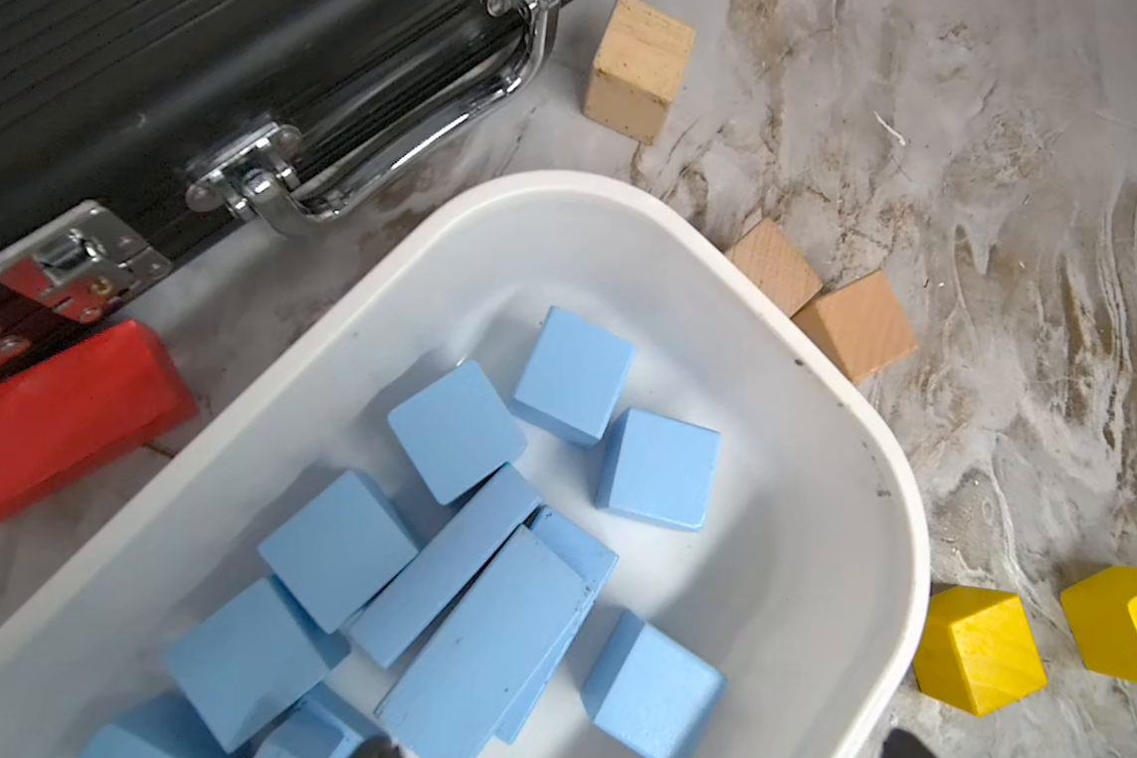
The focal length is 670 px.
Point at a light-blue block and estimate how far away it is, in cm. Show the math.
Position in the image: (457, 428)
Endpoints: (411, 461), (503, 403)
Apparent span = √((503 − 411)² + (461 − 403)²) = 109 px
Real span ≈ 2.9 cm
Depth = focal length × real span ÷ apparent span = 670 × 2.9 ÷ 109 = 17.8 cm
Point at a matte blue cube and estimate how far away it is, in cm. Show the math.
Position in the image: (663, 453)
Endpoints: (605, 455), (712, 482)
Apparent span = √((712 − 605)² + (482 − 455)²) = 110 px
Real span ≈ 3.4 cm
Depth = focal length × real span ÷ apparent span = 670 × 3.4 ÷ 110 = 20.7 cm
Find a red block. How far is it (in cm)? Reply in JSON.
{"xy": [98, 399], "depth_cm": 18.9}
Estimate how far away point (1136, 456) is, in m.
0.277
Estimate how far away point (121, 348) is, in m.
0.191
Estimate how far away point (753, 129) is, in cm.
26.6
